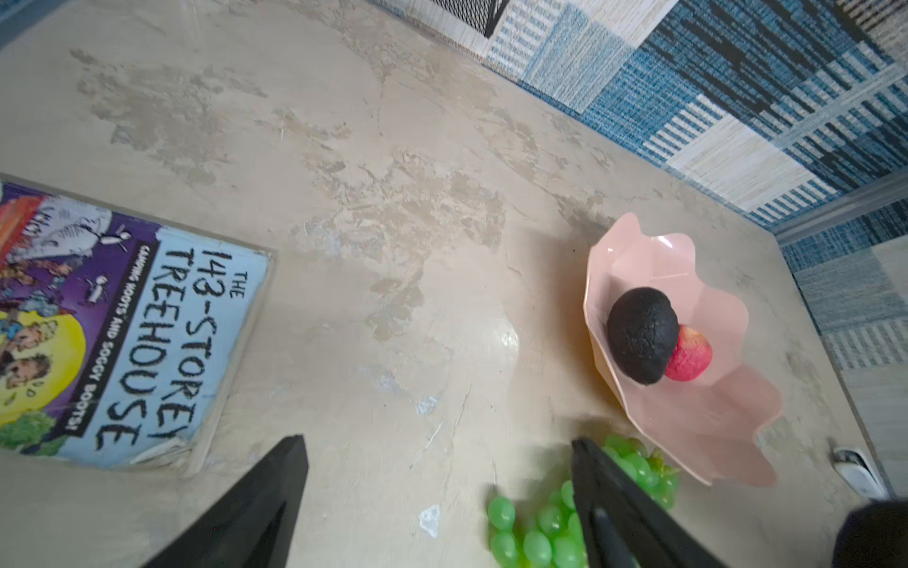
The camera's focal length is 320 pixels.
Does reaching the small red apple near (692,358) with the camera take a longer move than reaching the book near (130,298)? -> yes
Would it be a mistake to describe the book near (130,298) as being to the left of the small red apple near (692,358) in this photo? -> no
Cutting the print down the middle and keeping only the right piece, would you still have most of the small red apple near (692,358)? -> yes
With columns numbered from the left edge, is the column shift that would bring the book near (130,298) to the centre positive or negative? -> positive
In the camera's view, would moving the gripper a little to the right bring it sideways nearer to the dark oval avocado near (641,326)? -> yes
